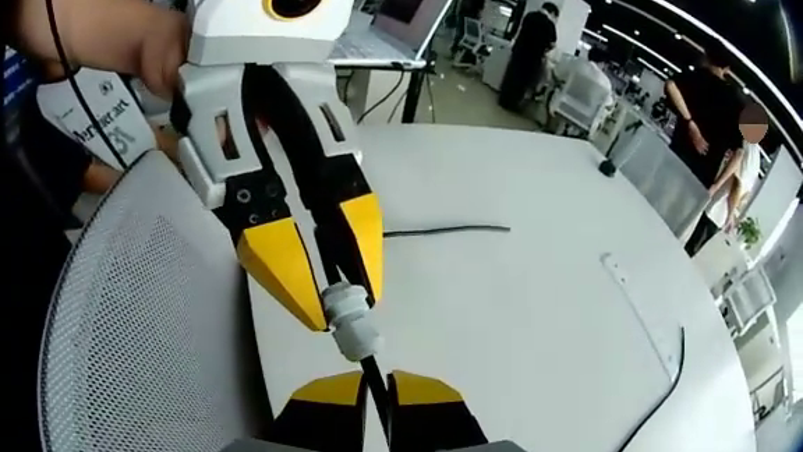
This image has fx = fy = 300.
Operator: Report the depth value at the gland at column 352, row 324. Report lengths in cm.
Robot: 10.6 centimetres
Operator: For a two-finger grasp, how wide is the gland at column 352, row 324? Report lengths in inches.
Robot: 0.7 inches
